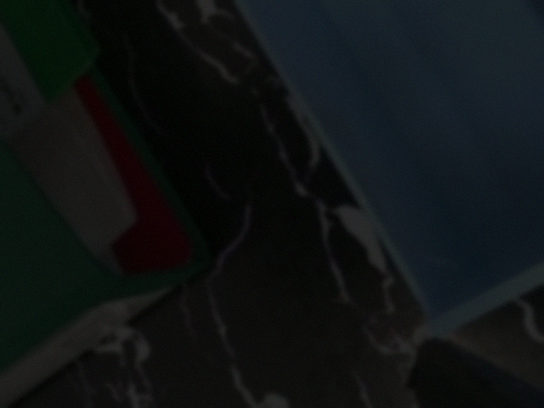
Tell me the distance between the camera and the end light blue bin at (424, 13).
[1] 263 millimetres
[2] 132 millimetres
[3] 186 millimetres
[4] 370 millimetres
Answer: [1]
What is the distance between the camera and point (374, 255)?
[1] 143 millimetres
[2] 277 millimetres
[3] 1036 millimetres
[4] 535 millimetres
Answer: [2]
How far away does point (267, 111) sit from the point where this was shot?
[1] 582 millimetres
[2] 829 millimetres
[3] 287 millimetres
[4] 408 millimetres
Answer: [3]
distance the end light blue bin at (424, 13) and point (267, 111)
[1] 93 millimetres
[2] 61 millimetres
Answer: [2]
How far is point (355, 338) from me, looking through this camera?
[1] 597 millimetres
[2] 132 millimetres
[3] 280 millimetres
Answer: [3]
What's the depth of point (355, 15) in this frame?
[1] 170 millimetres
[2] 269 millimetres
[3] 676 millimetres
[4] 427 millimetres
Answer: [2]
